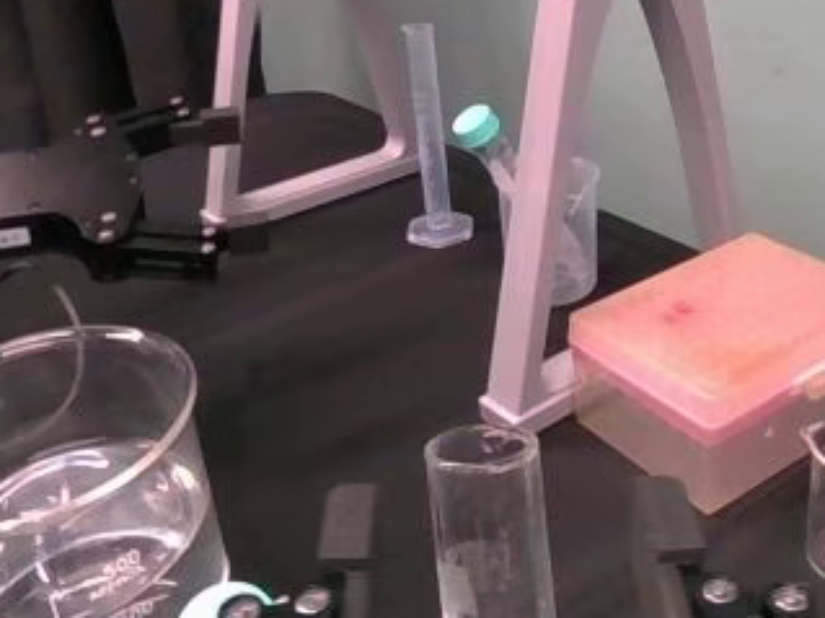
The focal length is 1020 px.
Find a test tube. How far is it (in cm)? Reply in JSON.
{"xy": [440, 226], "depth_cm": 63.0}
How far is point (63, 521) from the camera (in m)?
0.26
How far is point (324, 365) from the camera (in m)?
0.51
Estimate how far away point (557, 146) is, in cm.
41.2
